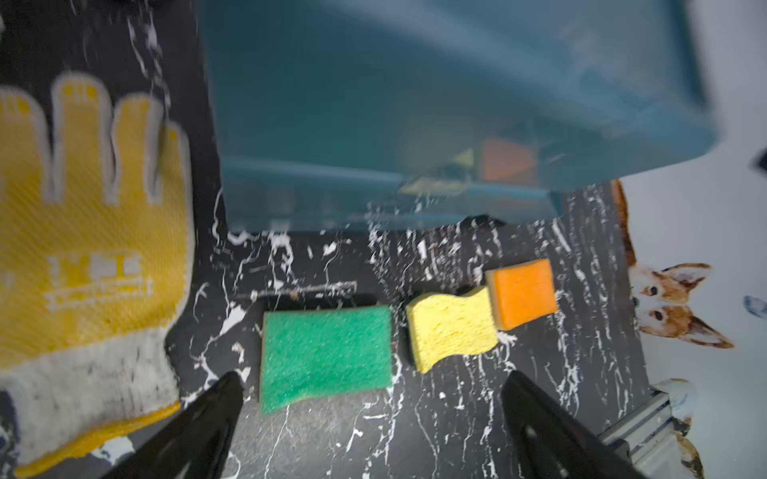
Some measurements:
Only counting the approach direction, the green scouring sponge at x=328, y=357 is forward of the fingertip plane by 9.8 centimetres.
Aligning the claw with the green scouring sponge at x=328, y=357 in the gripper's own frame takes 3.9 centimetres to the left and 10.3 centimetres down.
